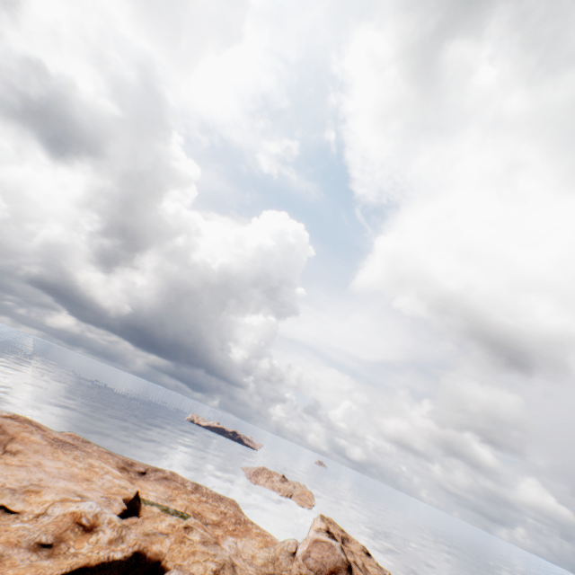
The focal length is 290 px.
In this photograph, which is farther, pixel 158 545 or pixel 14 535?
pixel 158 545

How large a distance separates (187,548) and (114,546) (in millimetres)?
5575

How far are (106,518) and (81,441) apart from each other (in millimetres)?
21193

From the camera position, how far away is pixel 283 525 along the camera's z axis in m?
69.7

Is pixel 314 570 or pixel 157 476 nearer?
pixel 314 570

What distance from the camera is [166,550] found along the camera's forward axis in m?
21.0

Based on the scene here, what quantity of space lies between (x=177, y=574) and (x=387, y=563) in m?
83.2

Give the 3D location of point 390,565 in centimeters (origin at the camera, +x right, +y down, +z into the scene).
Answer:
(2661, 7193, 7438)

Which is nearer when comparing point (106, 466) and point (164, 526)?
point (164, 526)

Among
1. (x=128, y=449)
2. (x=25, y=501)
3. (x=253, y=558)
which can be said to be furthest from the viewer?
(x=128, y=449)

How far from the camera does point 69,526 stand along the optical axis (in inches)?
744

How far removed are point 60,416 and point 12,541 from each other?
78746 mm

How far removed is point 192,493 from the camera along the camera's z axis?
1668 inches

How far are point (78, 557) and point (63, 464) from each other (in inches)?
539

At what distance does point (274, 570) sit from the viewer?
112 feet

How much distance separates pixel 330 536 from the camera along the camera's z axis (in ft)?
136

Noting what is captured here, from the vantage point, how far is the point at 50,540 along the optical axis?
17.5m

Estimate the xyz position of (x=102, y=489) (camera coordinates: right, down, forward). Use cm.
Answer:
(-1746, 1907, 2719)

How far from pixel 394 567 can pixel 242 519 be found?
197 feet

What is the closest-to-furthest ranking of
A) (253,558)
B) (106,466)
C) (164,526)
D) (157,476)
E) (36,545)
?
(36,545) < (164,526) < (106,466) < (253,558) < (157,476)

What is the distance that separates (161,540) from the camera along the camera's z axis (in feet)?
70.2

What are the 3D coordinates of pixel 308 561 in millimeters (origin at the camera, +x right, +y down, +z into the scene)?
(2591, 33683, 35281)

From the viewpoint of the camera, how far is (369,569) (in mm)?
44781
